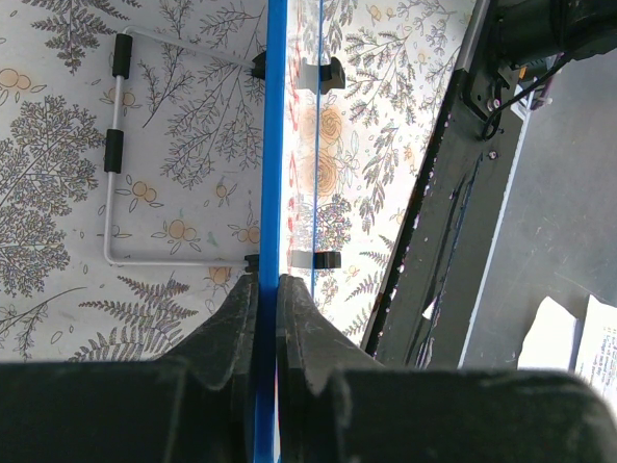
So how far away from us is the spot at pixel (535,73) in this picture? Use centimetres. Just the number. 54.5
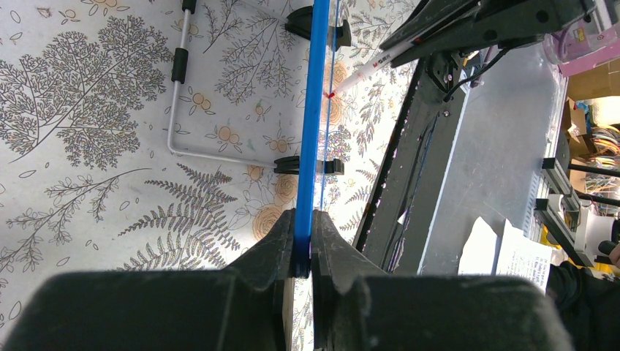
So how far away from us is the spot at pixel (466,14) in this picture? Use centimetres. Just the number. 21.0
